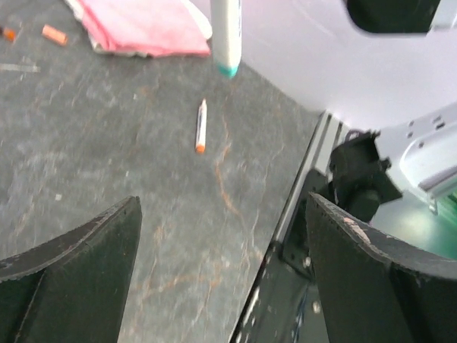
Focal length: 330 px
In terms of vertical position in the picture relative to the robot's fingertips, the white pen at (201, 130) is further up.
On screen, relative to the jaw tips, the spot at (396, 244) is lower.
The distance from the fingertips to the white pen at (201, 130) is 338 millimeters.
